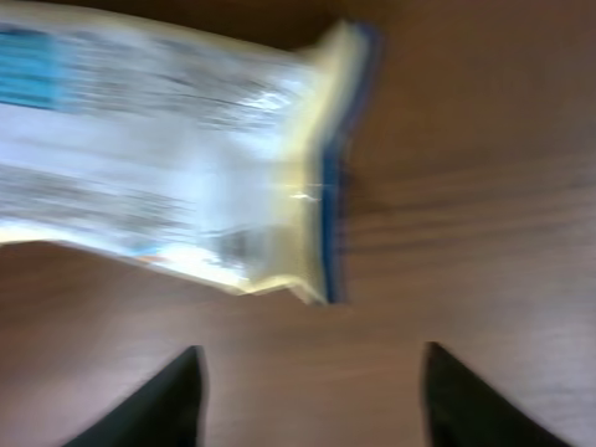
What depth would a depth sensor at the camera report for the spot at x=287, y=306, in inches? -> Along the camera's viewing axis, the spot at x=287, y=306 is 9.5 inches out.
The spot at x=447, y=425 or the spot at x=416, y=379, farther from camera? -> Of the spot at x=447, y=425 and the spot at x=416, y=379, the one farther from the camera is the spot at x=416, y=379.
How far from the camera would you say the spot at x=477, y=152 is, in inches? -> The depth of the spot at x=477, y=152 is 7.7 inches.
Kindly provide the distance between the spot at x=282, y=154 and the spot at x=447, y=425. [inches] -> A straight line from the spot at x=282, y=154 to the spot at x=447, y=425 would be 5.5 inches long.
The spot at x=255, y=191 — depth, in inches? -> From the viewpoint of this photo, the spot at x=255, y=191 is 7.8 inches away.
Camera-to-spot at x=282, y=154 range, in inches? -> From the lens, the spot at x=282, y=154 is about 7.6 inches away.
